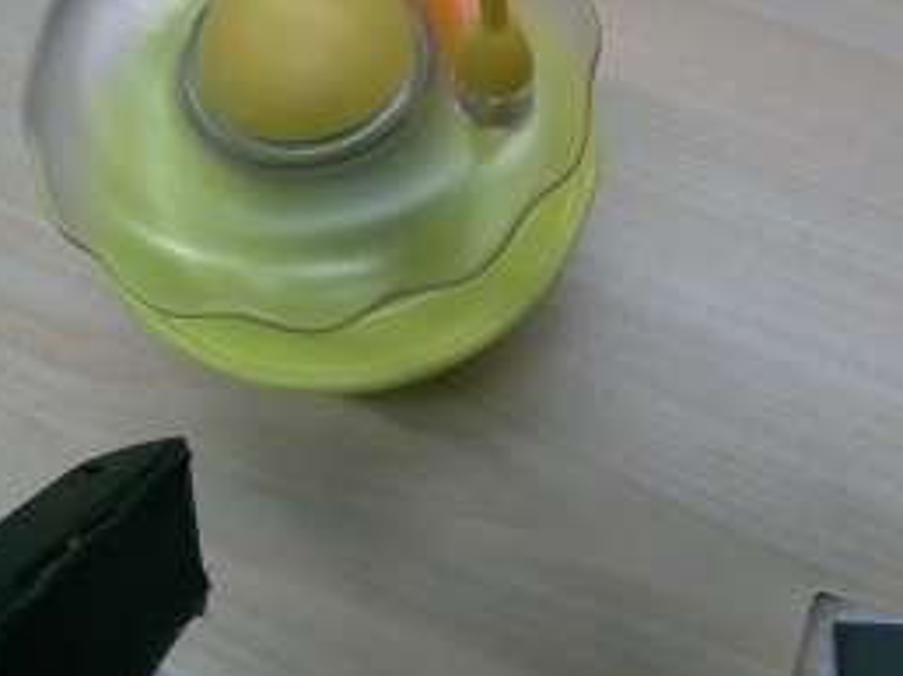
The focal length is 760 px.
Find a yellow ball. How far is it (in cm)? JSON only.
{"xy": [302, 57], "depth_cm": 10.1}
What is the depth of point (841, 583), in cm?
14.1
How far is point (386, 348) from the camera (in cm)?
11.3
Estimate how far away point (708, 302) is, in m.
0.157
